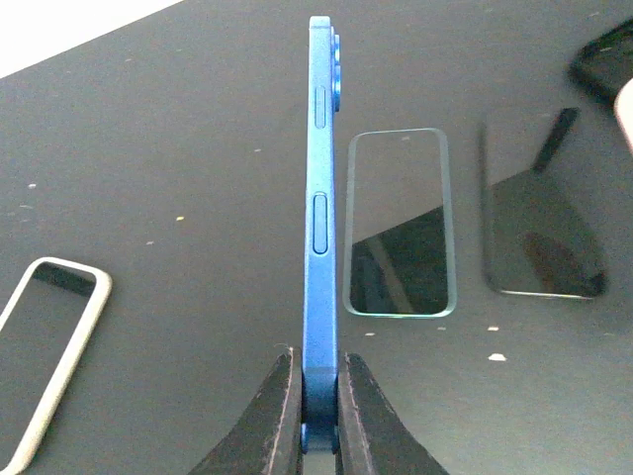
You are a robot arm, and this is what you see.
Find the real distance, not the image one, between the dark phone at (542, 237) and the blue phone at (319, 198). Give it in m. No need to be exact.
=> 0.22 metres.
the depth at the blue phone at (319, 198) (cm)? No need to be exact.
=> 10 centimetres.
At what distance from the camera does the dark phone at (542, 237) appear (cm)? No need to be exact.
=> 26 centimetres.
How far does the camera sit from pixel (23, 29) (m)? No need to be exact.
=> 0.43 metres.
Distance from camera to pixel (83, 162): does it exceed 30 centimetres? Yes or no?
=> Yes.
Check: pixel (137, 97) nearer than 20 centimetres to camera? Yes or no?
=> No.
